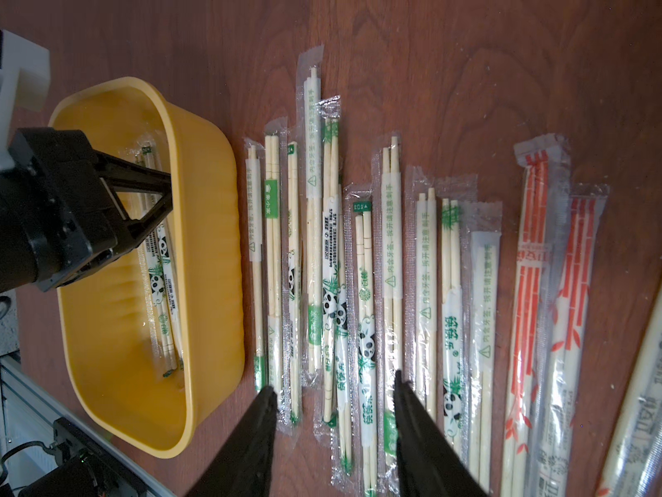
From this vantage point, how far off is pixel column 507, row 230 (cm)? A rough figure will do. Use a full sentence.
Pixel column 507, row 230 appears at a camera distance of 14 cm.
From this vantage point, how far off is pixel column 99, row 415 (cm)? A rough figure will do. Use a full sentence.
Pixel column 99, row 415 appears at a camera distance of 24 cm.
From this vantage point, how far off is pixel column 204, row 456 (cm)? A rough figure will do. Use a full sentence.
Pixel column 204, row 456 appears at a camera distance of 28 cm.
From this vantage point, how far off is pixel column 541, row 61 (cm)? A rough figure will do. Use a full sentence.
Pixel column 541, row 61 appears at a camera distance of 13 cm.
From this vantage point, how far off is pixel column 43, row 211 (cm)? A rough figure will do. Use a full sentence.
Pixel column 43, row 211 appears at a camera distance of 16 cm.
From this vantage point, how far off is pixel column 18, row 425 (cm)? A rough figure will do. Use a full sentence.
Pixel column 18, row 425 appears at a camera distance of 51 cm.
Report the depth value at pixel column 311, row 153. Give it in cm. A rough figure will do. Use a full sentence.
In this image, the depth of pixel column 311, row 153 is roughly 19 cm.
